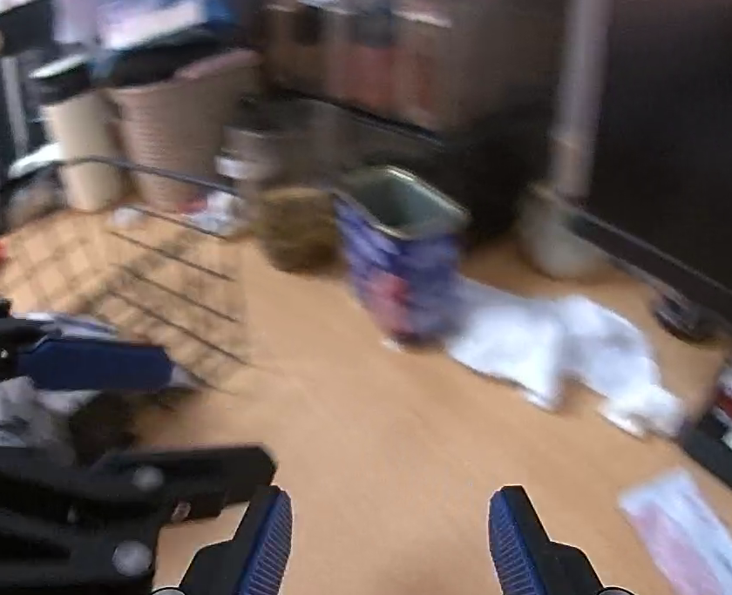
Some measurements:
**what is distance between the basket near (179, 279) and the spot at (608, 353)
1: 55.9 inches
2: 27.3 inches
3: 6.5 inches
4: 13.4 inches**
4

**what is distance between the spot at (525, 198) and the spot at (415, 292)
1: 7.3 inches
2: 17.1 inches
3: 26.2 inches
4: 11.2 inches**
1

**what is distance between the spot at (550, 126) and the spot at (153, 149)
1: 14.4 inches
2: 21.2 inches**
1

